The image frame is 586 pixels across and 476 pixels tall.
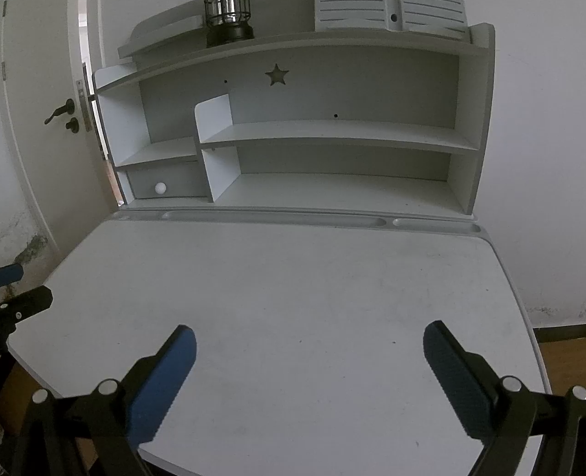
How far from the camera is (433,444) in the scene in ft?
0.53

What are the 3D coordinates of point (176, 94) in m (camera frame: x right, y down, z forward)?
(-0.281, -0.339, 0.563)

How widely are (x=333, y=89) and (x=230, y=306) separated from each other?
0.44m

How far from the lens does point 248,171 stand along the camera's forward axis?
2.111 feet

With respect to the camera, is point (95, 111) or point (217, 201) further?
point (95, 111)

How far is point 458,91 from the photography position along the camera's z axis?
1.379 ft

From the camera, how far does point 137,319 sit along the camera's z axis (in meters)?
0.31

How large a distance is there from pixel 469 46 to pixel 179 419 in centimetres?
58.1

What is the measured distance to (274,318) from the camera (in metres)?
0.30

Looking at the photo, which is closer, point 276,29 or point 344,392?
point 344,392

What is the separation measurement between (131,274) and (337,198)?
1.238 ft

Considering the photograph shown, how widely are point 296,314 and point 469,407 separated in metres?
0.25

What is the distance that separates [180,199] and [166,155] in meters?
0.10

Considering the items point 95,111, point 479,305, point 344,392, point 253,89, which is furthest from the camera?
point 95,111

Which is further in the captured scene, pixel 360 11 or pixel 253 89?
pixel 253 89

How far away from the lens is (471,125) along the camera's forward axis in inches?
15.09

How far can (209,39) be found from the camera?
409 mm

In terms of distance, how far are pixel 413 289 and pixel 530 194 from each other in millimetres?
509

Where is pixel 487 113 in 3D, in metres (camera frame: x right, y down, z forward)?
(0.291, -0.195, 0.323)

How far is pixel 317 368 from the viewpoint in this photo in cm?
24.2

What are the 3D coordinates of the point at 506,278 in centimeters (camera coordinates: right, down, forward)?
(28.5, 5.3, 29.6)

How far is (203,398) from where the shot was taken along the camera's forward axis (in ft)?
0.73

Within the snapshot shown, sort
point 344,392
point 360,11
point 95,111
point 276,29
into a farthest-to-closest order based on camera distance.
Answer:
point 95,111, point 276,29, point 360,11, point 344,392
